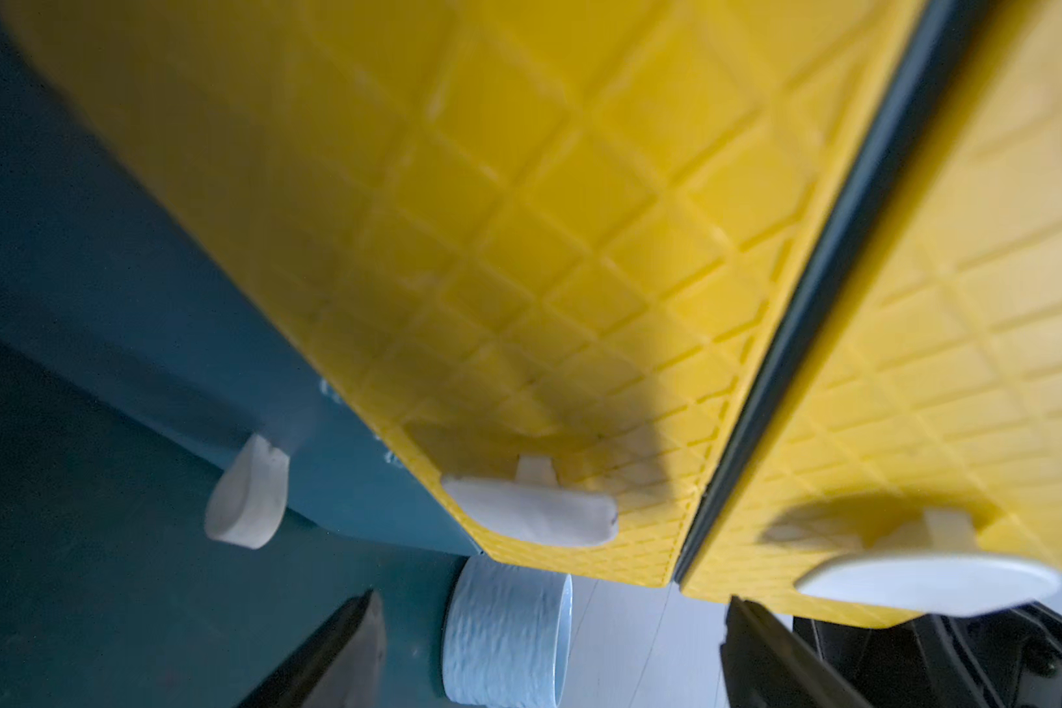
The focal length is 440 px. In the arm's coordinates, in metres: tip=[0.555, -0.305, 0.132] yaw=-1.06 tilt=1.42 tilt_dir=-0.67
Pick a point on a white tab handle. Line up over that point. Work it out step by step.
White tab handle: at (532, 517)
Going straight down, the gripper lands at: (115, 580)
Offset right in the image ≈ -0.001 m
Offset up in the image ≈ 0.023 m
Image right, in the arm's axes = (cos(yaw), sin(yaw)) = (cos(-1.06), sin(-1.06)) = (0.489, -0.872)
Image up, in the arm's axes = (-sin(yaw), cos(yaw)) = (0.872, 0.489)
Move = offset right × image right + offset up × image up = -0.001 × (0.489, -0.872) + 0.023 × (0.872, 0.489) = (0.020, 0.012) m
Target = tip + move = (0.555, -0.305) + (0.020, 0.012) = (0.575, -0.293) m
Length of the move = √(0.020² + 0.012²) = 0.023 m
Lined up before moving (within 0.02 m)? 0.023 ≥ 0.02, so no
